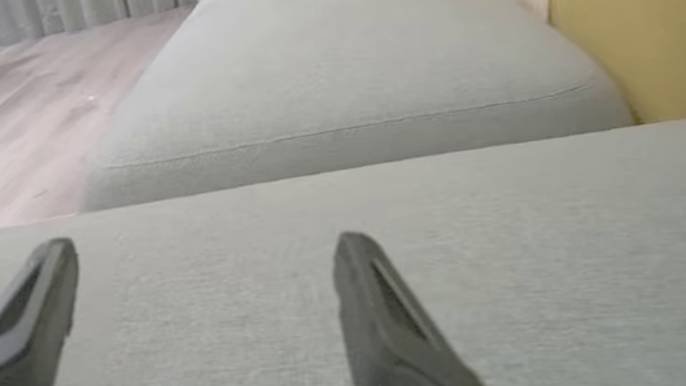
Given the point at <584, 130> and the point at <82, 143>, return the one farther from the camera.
the point at <82, 143>

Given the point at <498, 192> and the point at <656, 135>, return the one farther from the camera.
the point at <656, 135>

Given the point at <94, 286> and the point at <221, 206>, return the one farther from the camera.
the point at <221, 206>

